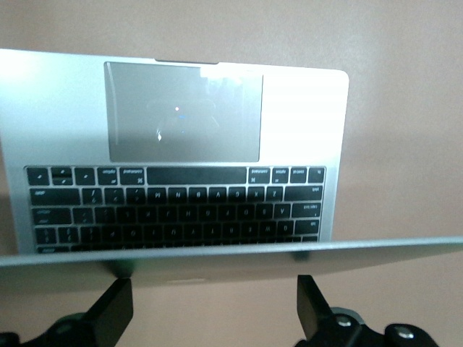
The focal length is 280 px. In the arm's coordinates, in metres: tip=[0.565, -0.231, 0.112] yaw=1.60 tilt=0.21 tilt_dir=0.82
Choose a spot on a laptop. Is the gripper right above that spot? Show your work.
Laptop: at (132, 153)
Going straight down, the gripper lands at: (205, 214)
Gap right in the picture ≈ -0.061 m
Gap up in the picture ≈ 0.063 m
Picture right, in the arm's axes = (cos(yaw), sin(yaw)) = (cos(1.60), sin(1.60)) = (-0.029, 1.000)
Picture up, in the arm's axes = (-sin(yaw), cos(yaw)) = (-1.000, -0.029)
Move = gap right × picture right + gap up × picture up = -0.061 × (-0.029, 1.000) + 0.063 × (-1.000, -0.029) = (-0.061, -0.063) m
Target = tip + move = (0.565, -0.231) + (-0.061, -0.063) = (0.504, -0.294) m
Distance to move = √((-0.061)² + (-0.063)²) = 0.088 m
Lined up (within 0.02 m)? 0.088 ≥ 0.02, so no
